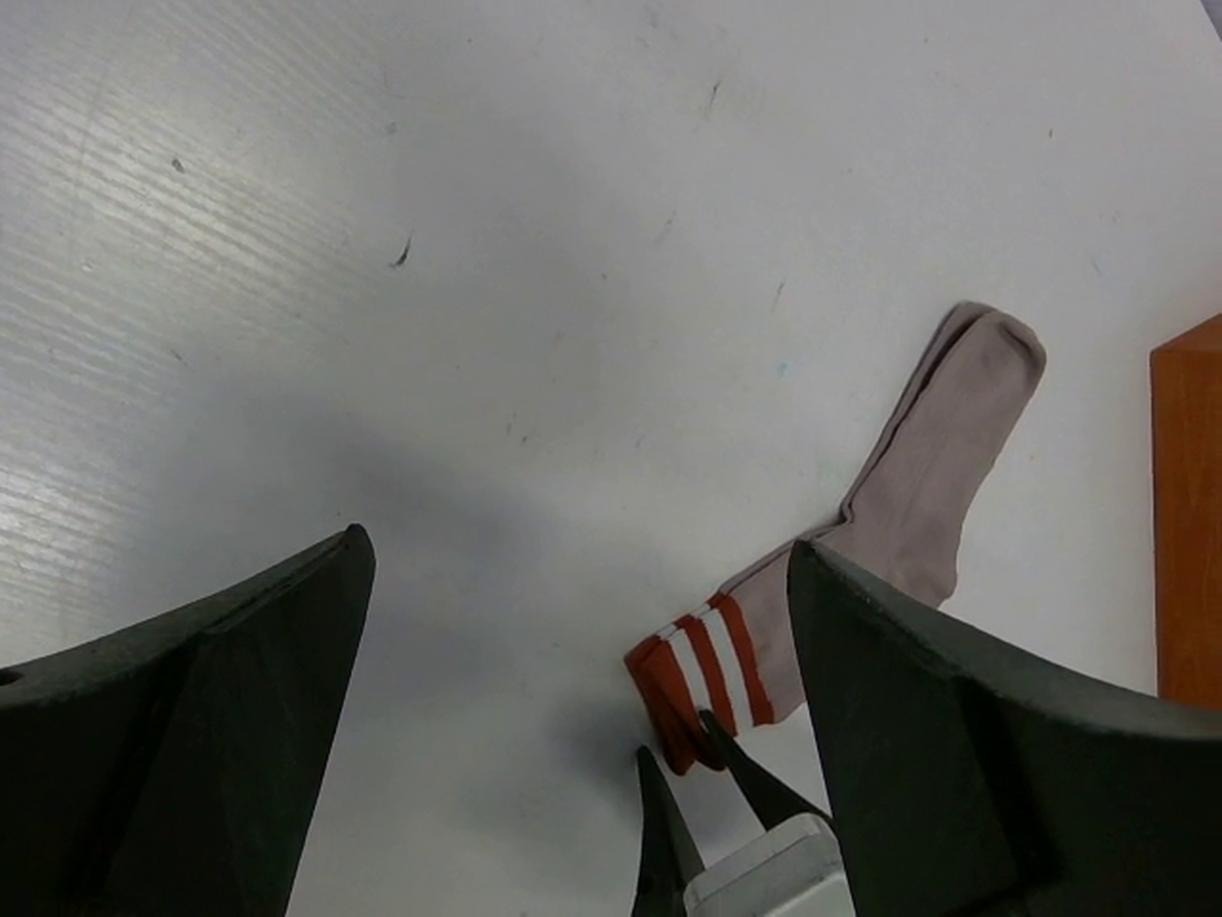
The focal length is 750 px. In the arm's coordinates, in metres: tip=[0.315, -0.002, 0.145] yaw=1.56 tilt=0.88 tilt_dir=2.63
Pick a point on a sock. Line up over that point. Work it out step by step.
Sock: at (722, 660)
Spot straight below the gripper: (404, 465)
Offset right in the image ~ 0.142 m
Offset up in the image ~ -0.098 m
Image right, in the arm's axes = (cos(yaw), sin(yaw)) = (cos(1.56), sin(1.56)) = (0.011, 1.000)
Image up, in the arm's axes = (-sin(yaw), cos(yaw)) = (-1.000, 0.011)
Move = offset right * image right + offset up * image up = 0.142 * (0.011, 1.000) + (-0.098) * (-1.000, 0.011) = (0.100, 0.141) m
New position = tip + move = (0.315, -0.002) + (0.100, 0.141) = (0.415, 0.139) m
Distance to move = sqrt(0.100**2 + 0.141**2) = 0.173 m
Already lined up (within 0.02 m)? 0.173 >= 0.02, so no
